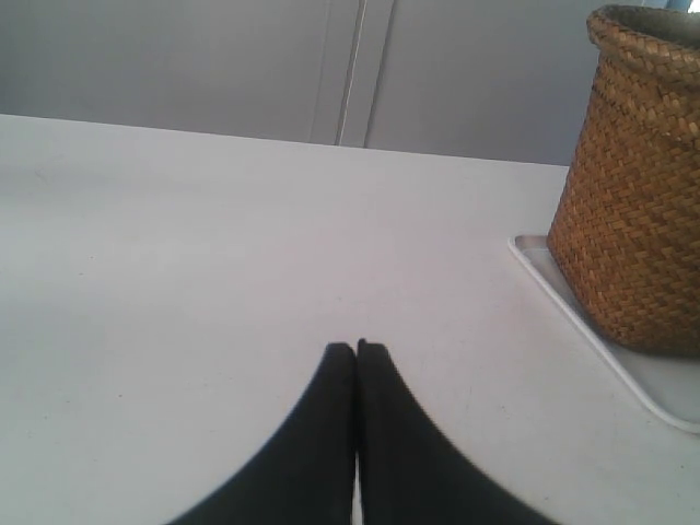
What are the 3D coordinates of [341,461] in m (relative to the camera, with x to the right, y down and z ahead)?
(-0.001, 0.030, 0.073)

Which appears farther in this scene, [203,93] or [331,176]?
[203,93]

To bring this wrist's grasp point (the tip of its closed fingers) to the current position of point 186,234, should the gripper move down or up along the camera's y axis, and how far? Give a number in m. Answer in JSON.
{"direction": "up", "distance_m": 0.035}

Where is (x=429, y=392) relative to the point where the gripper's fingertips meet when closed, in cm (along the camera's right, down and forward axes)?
(5.3, 7.2, 24.4)

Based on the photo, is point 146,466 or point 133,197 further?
point 133,197

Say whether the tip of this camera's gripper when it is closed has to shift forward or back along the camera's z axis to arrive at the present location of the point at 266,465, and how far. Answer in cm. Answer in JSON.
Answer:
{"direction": "back", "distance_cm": 4.8}

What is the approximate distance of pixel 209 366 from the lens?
13.70 inches

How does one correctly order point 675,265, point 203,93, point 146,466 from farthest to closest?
point 203,93
point 675,265
point 146,466

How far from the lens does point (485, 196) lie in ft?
2.302

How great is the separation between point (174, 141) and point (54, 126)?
0.445 ft

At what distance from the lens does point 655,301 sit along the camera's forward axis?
413mm

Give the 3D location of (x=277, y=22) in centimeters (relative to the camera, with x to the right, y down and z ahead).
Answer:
(-13.0, -39.3, 98.7)

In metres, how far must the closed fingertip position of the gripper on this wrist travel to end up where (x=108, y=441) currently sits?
0.227

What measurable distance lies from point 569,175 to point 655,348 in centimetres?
16.4

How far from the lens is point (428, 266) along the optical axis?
51.3cm

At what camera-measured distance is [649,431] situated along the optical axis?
0.369 meters

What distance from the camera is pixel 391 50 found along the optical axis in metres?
1.068

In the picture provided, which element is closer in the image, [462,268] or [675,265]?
[675,265]

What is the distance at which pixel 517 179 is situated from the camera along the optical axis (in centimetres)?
77.7

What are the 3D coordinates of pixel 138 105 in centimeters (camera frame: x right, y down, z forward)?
(-38.3, -24.2, 98.7)

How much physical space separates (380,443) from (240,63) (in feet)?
3.325

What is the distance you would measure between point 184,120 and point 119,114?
0.112 meters

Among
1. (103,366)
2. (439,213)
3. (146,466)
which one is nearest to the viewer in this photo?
(146,466)

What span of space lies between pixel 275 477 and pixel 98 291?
1.203 feet

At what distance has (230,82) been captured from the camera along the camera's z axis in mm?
1017

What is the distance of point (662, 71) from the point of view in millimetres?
342

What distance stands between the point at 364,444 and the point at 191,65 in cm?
100.0
